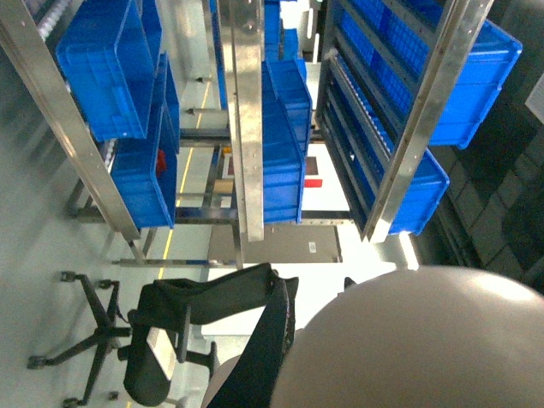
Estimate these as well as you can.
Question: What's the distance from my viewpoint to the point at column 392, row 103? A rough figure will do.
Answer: Its depth is about 1.24 m.

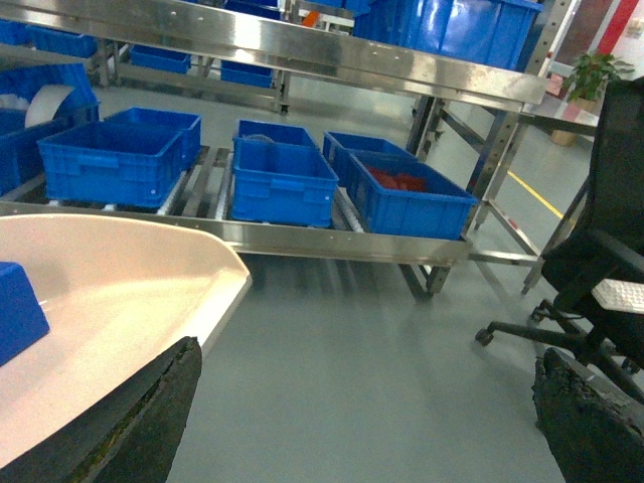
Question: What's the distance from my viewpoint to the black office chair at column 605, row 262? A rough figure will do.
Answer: Its depth is about 1.02 m.

